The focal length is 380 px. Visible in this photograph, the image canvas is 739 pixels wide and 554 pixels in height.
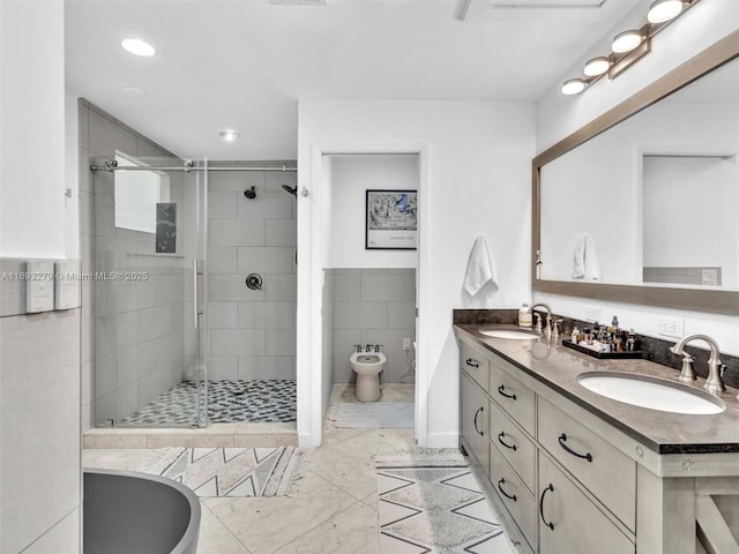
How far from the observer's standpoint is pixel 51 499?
76cm

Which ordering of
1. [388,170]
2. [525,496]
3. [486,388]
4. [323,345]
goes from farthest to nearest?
[388,170] → [323,345] → [486,388] → [525,496]

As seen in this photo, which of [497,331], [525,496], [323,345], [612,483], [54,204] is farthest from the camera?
[323,345]

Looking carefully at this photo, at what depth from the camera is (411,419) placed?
3137mm

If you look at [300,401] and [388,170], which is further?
[388,170]

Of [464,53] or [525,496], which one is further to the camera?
[464,53]

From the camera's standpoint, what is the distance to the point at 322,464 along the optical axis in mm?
2432

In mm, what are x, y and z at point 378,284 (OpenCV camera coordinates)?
(92, 80, 4094)

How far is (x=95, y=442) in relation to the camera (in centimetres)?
265

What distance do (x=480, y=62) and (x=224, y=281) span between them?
318cm

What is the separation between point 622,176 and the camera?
1.82 metres

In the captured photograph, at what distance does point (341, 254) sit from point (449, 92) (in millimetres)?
1914

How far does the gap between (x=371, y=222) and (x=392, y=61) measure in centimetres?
190

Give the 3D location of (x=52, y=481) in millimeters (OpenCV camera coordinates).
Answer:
(-629, 407, 762)

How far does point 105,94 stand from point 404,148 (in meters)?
1.99

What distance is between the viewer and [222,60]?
212 centimetres

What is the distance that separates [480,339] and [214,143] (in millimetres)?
2965

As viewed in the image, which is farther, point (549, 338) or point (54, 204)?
point (549, 338)

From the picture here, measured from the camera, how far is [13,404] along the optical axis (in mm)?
684

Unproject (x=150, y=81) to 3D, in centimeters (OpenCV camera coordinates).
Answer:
(-134, -120, 235)

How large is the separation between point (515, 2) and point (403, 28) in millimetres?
513

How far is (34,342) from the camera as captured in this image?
2.38ft

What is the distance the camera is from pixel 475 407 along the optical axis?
227 centimetres
